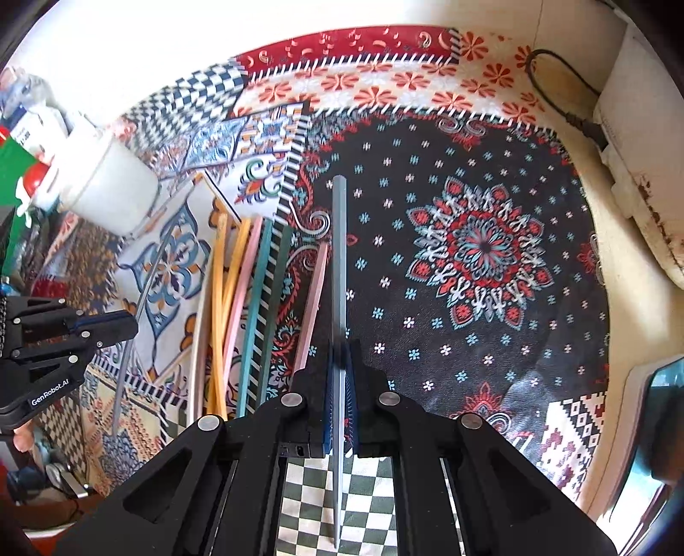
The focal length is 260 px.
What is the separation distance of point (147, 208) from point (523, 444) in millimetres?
377

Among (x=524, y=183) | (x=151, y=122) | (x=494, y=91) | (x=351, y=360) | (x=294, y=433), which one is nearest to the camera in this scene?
(x=294, y=433)

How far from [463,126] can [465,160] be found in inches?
1.60

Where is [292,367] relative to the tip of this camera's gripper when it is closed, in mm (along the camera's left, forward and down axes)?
(26, 23, 15)

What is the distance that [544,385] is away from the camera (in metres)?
0.117

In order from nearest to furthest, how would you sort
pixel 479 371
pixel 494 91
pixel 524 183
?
1. pixel 479 371
2. pixel 524 183
3. pixel 494 91

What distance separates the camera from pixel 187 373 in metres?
0.165

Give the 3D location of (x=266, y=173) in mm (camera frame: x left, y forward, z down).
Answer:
(55, 197, -89)

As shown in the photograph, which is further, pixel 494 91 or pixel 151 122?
pixel 151 122

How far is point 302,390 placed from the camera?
3.34 inches

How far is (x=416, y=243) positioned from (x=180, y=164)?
0.250m

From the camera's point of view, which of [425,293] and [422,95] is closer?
[425,293]

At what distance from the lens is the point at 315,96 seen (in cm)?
21.4

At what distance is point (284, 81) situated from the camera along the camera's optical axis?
235 millimetres

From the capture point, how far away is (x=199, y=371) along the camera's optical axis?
0.160 meters

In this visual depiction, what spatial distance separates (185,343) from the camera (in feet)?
0.564

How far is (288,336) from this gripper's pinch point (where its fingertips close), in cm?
4.1

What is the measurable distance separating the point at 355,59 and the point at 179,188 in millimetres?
238

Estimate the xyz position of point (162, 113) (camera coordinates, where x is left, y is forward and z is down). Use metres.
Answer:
(0.270, 0.285, -0.266)

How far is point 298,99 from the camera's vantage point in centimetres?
21.8

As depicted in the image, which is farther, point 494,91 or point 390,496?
point 494,91

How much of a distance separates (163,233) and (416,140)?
23.5cm

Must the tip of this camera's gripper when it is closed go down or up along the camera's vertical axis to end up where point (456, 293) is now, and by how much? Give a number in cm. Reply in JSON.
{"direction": "up", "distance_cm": 3.0}

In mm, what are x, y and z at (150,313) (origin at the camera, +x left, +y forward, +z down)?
(158, 186, 27)

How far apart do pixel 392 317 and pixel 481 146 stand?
6.17 inches

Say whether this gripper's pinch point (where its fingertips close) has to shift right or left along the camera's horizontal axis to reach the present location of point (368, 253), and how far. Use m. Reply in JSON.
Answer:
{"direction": "right", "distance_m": 0.020}

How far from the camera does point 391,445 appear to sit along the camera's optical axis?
67mm
